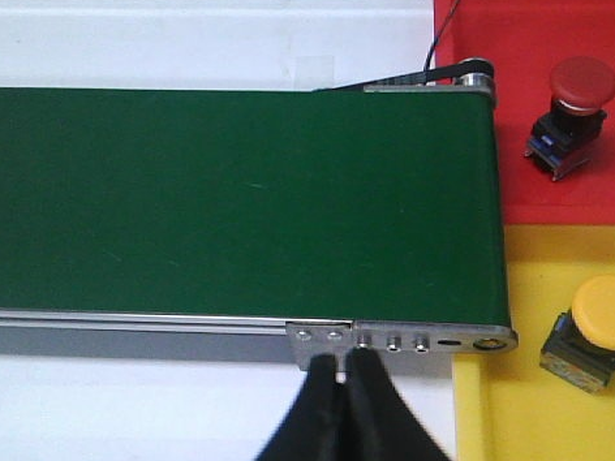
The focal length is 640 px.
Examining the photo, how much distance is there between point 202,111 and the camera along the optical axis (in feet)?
1.280

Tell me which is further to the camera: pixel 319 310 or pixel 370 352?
pixel 319 310

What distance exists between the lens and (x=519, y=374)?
0.362m

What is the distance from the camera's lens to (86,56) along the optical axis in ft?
1.723

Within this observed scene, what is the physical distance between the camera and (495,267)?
0.324m

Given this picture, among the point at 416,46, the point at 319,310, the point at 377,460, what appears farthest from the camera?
the point at 416,46

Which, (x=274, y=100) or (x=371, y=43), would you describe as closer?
(x=274, y=100)

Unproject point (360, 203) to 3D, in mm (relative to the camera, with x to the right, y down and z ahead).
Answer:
(29, -15, 349)

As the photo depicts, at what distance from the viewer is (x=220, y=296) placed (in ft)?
1.079

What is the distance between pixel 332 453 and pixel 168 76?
46.5cm

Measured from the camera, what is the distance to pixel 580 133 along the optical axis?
1.273 ft

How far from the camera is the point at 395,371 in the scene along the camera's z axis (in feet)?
1.225

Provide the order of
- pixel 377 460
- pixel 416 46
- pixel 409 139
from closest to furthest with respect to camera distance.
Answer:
pixel 377 460 → pixel 409 139 → pixel 416 46

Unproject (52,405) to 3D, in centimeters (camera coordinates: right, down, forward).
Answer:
(-14.7, 10.1, 38.2)

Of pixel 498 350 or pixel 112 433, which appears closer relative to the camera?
pixel 498 350

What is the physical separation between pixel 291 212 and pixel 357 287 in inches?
2.26

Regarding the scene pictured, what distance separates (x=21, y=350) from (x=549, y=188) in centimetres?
34.9

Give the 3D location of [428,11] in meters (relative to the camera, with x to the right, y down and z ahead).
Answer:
(0.098, -0.178, 0.517)

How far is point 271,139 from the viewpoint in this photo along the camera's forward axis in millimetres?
375

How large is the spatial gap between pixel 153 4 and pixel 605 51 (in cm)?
36.5

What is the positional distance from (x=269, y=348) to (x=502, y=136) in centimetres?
21.9

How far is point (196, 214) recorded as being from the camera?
35.5 centimetres

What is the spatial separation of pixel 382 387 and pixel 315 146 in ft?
0.929
